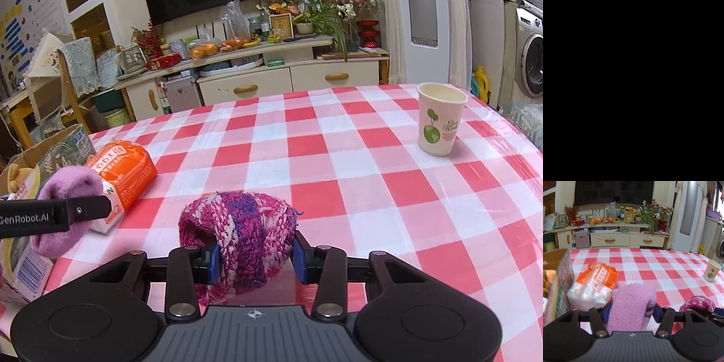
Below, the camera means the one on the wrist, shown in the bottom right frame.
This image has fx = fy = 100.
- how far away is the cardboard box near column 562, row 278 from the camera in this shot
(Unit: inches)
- 7 inches.
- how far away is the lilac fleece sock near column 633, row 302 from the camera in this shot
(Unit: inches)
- 4 inches.
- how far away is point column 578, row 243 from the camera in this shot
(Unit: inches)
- 50 inches.
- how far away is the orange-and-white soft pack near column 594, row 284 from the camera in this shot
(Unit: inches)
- 8 inches.
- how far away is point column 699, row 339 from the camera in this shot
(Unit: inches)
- 2 inches.
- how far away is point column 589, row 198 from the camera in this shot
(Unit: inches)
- 46 inches.
